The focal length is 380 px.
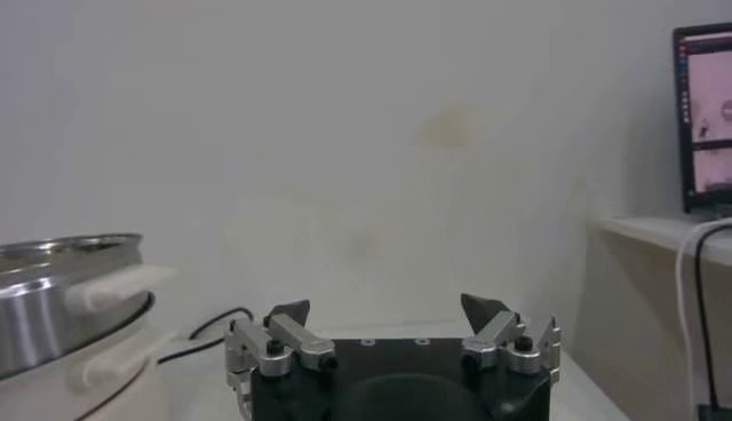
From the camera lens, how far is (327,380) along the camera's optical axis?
139 mm

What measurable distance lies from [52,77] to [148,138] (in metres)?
0.188

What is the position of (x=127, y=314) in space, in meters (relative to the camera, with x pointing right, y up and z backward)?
(-0.232, -0.092, -0.358)

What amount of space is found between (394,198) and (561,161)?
281mm

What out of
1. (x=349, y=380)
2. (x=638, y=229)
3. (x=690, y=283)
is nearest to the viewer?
(x=349, y=380)

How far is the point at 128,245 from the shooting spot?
37.1cm

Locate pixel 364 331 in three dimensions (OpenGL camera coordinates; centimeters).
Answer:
(-0.8, -18.9, -63.0)

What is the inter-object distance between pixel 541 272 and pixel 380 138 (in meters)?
0.354

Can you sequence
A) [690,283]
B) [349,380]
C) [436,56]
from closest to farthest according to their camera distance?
[349,380], [690,283], [436,56]

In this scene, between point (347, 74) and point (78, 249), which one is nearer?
point (78, 249)

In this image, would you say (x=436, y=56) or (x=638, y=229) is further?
(x=436, y=56)

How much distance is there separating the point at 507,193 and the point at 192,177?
528 mm

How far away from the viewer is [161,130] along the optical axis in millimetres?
627

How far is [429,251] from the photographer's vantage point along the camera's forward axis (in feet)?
2.087

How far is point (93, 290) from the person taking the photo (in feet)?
0.986

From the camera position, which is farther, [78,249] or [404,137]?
[404,137]

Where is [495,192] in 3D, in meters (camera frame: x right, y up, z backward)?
(0.210, 0.041, -0.624)

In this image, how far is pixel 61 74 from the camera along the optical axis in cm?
62.2

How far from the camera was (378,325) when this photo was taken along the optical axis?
646mm

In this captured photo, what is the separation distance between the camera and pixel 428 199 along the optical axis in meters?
0.627

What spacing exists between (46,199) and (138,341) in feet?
1.645

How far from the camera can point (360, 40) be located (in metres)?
0.601

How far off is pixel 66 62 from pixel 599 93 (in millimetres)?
878
